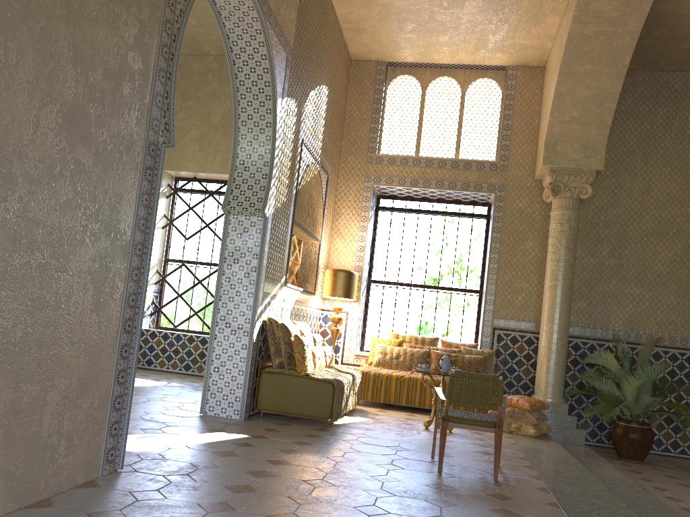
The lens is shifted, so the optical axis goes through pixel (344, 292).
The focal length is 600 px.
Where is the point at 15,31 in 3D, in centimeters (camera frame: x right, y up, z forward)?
(-209, 165, 378)

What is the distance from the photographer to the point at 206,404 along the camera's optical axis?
29.8 ft

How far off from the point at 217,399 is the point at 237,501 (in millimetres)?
4152

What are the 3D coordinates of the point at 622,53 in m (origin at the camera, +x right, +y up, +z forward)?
(5.07, 4.35, 10.87)

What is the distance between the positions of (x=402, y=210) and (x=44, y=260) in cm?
1130

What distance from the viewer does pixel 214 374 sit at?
9.08 m

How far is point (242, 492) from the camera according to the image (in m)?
5.32

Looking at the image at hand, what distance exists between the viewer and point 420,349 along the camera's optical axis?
13.0m

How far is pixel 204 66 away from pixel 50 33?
11.7 m

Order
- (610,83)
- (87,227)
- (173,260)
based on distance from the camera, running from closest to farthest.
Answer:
(87,227)
(610,83)
(173,260)

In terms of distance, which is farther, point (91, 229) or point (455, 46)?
point (455, 46)

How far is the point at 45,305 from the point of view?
433cm

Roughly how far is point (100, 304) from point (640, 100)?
1262 centimetres

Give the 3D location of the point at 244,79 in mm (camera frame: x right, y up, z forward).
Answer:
(-1494, 3168, 8906)

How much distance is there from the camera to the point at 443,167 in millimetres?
13797

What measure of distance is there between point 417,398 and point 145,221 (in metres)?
7.89

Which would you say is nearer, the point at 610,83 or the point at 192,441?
the point at 192,441

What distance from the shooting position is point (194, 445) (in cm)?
693

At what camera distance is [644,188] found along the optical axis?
13040 millimetres

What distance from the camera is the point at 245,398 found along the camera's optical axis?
29.4 feet

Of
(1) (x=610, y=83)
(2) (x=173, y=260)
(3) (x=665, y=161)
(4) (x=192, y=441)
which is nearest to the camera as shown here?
(4) (x=192, y=441)

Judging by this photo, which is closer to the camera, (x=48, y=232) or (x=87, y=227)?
(x=48, y=232)

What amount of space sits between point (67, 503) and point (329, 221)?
9854 mm
